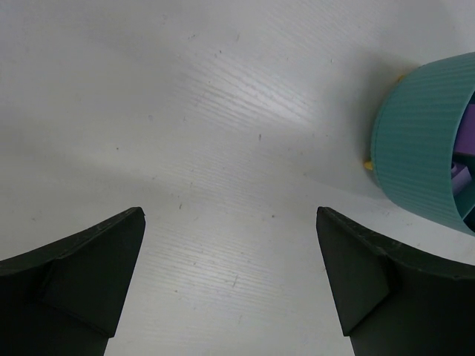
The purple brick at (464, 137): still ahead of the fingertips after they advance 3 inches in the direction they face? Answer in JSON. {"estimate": false}
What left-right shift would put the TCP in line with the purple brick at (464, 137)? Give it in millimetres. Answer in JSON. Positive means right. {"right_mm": 153}
